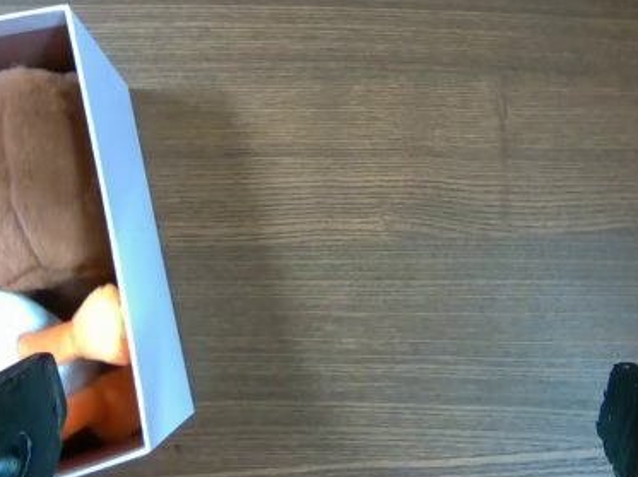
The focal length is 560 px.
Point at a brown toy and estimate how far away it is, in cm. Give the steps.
Position in the image: (26, 171)
Edges: (5, 71), (47, 286)
Apparent span = √((47 - 5)² + (286 - 71)²) = 219 px
Physical span ≈ 9.7 cm
Distance = focal length × physical span / apparent span = 560 × 9.7 / 219 = 24.8 cm
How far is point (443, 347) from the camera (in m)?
0.31
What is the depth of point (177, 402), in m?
0.26
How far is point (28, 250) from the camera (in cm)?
23.5
